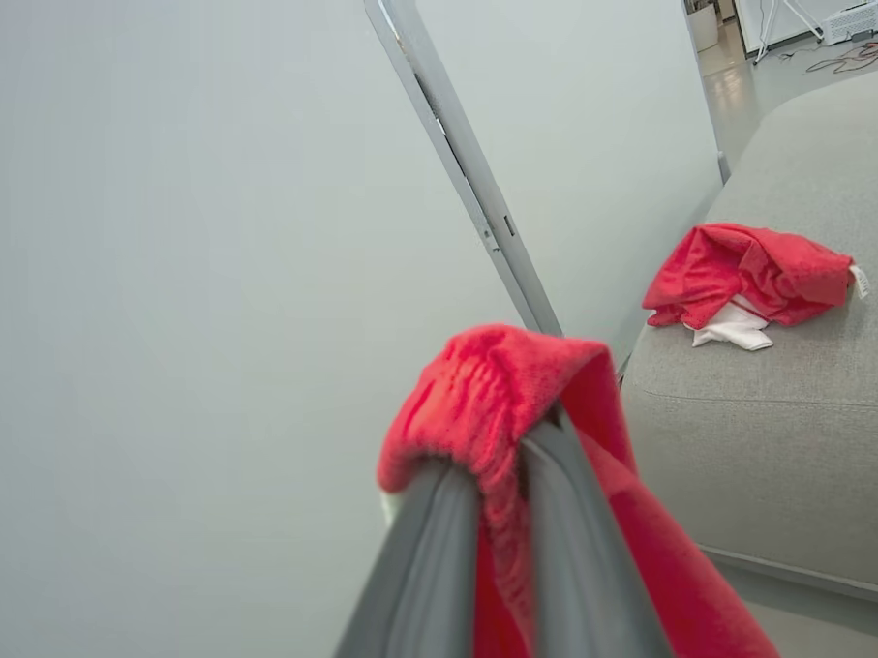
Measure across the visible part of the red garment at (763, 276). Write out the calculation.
Real size ≈ 19.9 cm
Endpoints: (655, 276), (852, 276)
Size in pixels = 852 - 655 = 197 px
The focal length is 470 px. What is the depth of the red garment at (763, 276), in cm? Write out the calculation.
Depth = focal length * real size / size in pixels = 470 * 19.9 / 197 = 47.5 cm
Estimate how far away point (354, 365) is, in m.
0.575
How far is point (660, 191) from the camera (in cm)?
115.9
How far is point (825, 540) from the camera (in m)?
0.452
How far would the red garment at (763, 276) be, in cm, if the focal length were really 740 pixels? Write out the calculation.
Depth = focal length * real size / size in pixels = 740 * 19.9 / 197 = 74.8 cm
